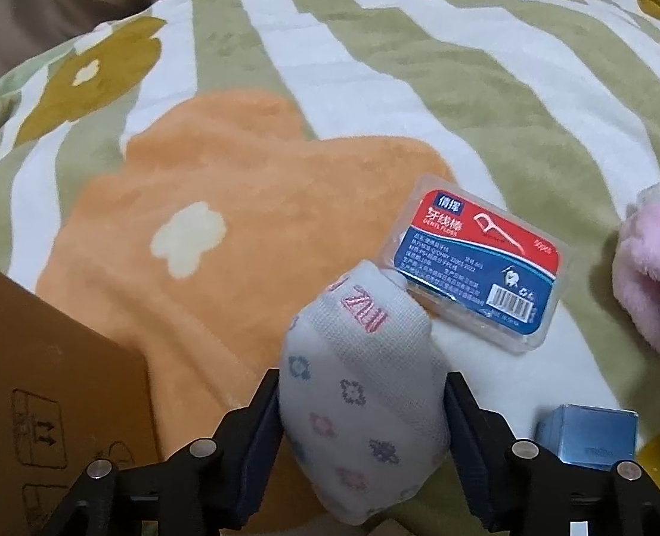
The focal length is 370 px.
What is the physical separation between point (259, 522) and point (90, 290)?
5.58 inches

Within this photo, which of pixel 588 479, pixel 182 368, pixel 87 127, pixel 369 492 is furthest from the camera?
pixel 87 127

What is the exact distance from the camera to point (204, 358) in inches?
5.46

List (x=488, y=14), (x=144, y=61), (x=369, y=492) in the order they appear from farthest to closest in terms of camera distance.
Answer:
(x=144, y=61) → (x=488, y=14) → (x=369, y=492)

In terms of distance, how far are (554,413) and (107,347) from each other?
0.19 metres

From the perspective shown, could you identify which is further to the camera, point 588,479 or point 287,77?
point 287,77

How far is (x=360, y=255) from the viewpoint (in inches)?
6.15

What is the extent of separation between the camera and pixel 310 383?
0.337ft

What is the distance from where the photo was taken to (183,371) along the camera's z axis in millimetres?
146

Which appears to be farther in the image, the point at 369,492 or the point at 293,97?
the point at 293,97

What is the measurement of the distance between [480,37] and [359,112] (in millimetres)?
115

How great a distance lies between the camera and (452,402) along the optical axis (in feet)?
0.31

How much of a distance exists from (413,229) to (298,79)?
6.35 inches

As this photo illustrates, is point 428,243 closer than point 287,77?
Yes

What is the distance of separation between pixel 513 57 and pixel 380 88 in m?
0.09

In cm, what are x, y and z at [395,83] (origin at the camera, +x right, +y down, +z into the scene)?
(3.8, -11.4, 20.3)

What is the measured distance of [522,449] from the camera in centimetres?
6.8

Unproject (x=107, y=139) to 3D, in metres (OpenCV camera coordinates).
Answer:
(-0.183, -0.107, 0.249)

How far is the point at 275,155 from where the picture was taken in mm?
195

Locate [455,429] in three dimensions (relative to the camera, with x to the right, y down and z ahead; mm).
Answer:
(35, 45, 92)

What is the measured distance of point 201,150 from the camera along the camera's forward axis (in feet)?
0.71

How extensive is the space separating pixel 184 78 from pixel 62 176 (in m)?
0.13

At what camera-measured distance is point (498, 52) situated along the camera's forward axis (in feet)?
0.63
